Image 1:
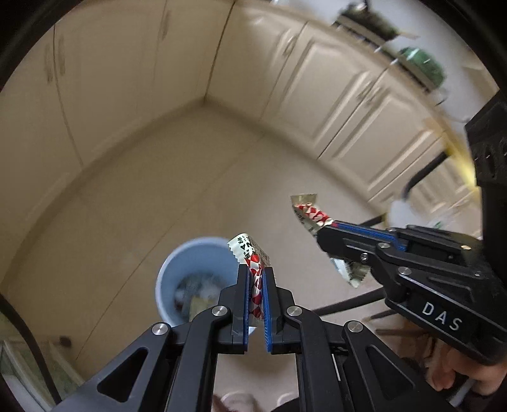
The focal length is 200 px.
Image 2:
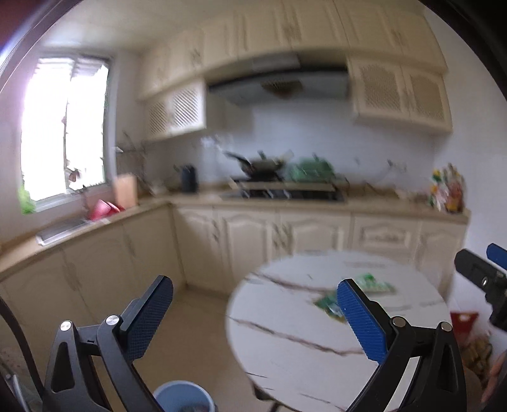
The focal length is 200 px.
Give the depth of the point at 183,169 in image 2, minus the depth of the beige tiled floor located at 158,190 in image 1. 804 millimetres.
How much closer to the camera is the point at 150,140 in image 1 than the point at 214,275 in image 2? 590 millimetres.
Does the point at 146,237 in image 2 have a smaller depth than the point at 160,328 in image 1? No.
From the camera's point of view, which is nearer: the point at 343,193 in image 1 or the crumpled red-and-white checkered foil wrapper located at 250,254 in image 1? The crumpled red-and-white checkered foil wrapper located at 250,254 in image 1.
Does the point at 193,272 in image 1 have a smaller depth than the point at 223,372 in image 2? Yes.
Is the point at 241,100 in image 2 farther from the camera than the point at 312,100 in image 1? Yes.
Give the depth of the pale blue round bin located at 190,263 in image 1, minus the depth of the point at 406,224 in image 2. -655 millimetres.
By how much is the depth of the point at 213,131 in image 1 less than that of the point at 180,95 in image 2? 441 millimetres.
